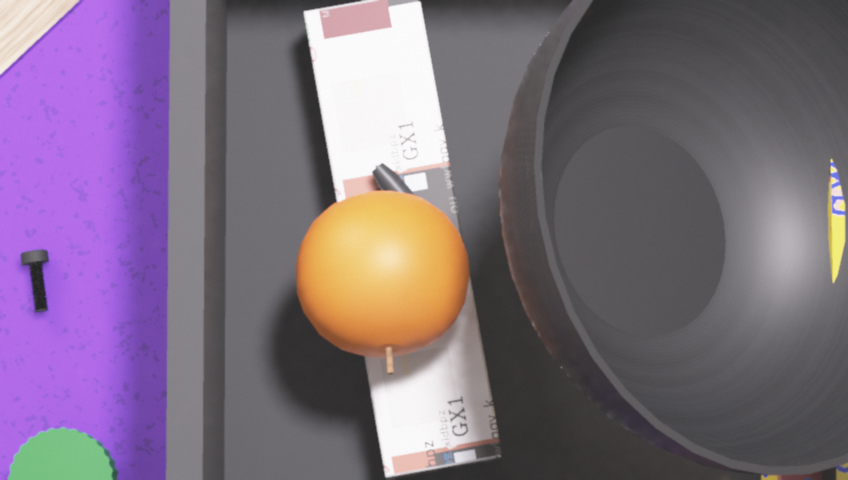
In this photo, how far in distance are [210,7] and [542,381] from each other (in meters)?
0.21

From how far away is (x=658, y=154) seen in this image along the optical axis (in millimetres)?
1082

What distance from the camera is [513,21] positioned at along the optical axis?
1188 mm

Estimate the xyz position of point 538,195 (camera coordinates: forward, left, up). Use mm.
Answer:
(960, -38, 15)

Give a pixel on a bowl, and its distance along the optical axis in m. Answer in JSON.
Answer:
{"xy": [689, 222], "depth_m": 1.085}

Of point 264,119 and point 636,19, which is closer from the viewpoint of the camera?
point 636,19

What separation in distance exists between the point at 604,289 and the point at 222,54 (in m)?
0.20

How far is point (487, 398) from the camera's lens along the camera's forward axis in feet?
3.71

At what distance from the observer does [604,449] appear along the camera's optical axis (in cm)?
116.9

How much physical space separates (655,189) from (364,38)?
5.65 inches

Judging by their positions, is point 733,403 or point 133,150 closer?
point 733,403

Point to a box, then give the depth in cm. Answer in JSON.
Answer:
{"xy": [408, 137], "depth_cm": 114.3}

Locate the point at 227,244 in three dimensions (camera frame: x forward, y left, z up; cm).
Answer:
(117.8, 8.0, -0.2)

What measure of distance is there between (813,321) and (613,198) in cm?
9.1

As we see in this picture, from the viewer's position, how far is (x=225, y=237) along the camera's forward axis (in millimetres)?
1177

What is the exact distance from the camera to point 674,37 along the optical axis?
107.2 centimetres

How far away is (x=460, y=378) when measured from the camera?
1.13 metres

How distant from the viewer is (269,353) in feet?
3.85
